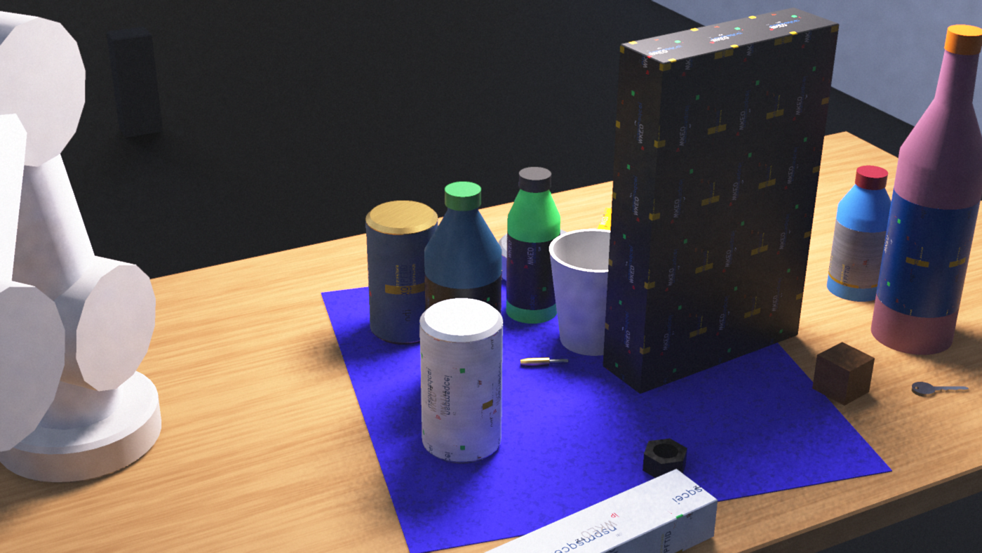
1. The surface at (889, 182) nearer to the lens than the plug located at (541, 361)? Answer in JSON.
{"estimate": false}
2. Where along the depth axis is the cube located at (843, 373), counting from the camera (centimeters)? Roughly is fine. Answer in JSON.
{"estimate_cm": 117}
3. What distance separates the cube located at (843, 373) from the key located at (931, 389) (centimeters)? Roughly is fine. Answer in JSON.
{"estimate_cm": 9}
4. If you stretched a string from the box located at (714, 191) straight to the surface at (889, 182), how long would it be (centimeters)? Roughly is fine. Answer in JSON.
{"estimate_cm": 55}
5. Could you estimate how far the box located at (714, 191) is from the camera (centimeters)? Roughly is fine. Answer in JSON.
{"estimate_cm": 114}
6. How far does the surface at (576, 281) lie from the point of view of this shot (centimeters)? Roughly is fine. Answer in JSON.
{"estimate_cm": 121}
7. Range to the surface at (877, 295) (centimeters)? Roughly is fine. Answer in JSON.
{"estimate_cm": 127}
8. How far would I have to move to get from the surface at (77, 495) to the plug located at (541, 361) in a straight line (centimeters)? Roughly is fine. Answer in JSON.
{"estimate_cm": 42}
